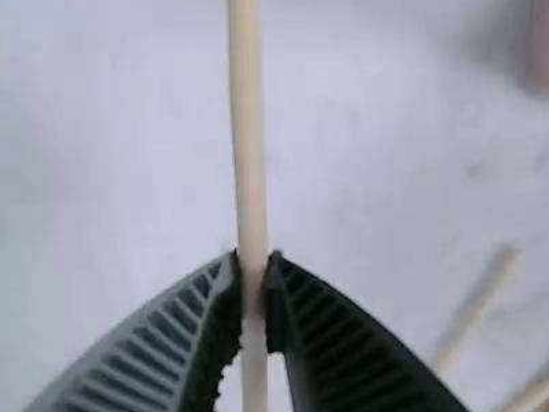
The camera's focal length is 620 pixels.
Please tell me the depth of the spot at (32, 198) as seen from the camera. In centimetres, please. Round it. around 28 centimetres
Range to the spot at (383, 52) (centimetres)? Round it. around 25 centimetres
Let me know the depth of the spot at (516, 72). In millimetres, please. around 240 millimetres
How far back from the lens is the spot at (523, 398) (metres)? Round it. around 0.26 metres
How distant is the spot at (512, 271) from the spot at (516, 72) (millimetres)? around 80 millimetres
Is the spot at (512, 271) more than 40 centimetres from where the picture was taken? no
